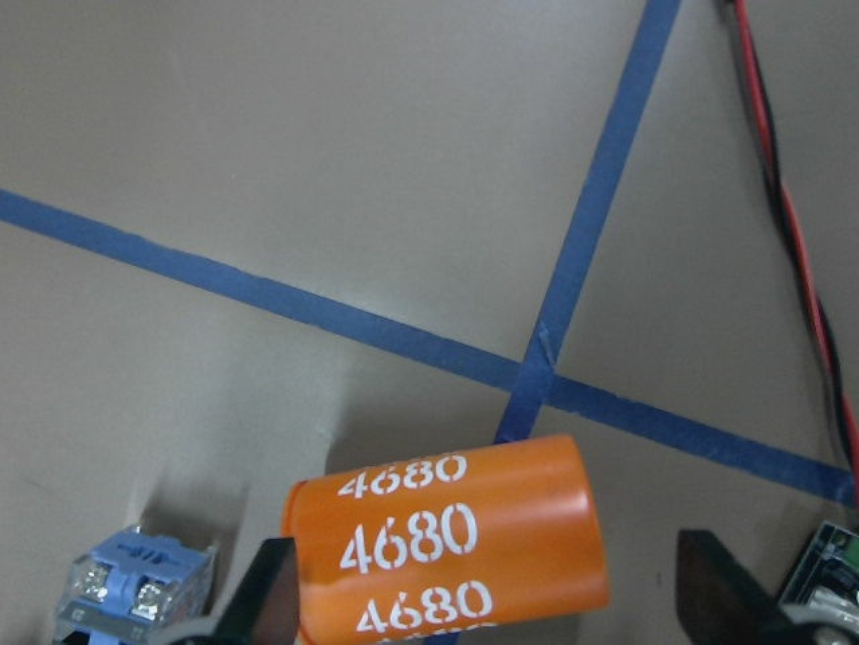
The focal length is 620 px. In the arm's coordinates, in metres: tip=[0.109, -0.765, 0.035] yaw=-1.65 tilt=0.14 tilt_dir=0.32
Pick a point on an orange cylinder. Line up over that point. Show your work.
Orange cylinder: pixel (450, 544)
Where the gripper would land: (481, 548)
Error right in the image ≈ -0.007 m
Error up in the image ≈ 0.004 m
Image right, in the arm's axes = (cos(yaw), sin(yaw)) = (cos(-1.65), sin(-1.65)) = (-0.079, -0.997)
Image up, in the arm's axes = (-sin(yaw), cos(yaw)) = (0.997, -0.079)
Move = error right × image right + error up × image up = -0.007 × (-0.079, -0.997) + 0.004 × (0.997, -0.079) = (0.005, 0.007) m
Goal = tip + move = (0.109, -0.765) + (0.005, 0.007) = (0.114, -0.758) m
Length of the move = √(0.005² + 0.007²) = 0.009 m
Lined up before moving (within 0.02 m)? 0.009 < 0.02, so yes
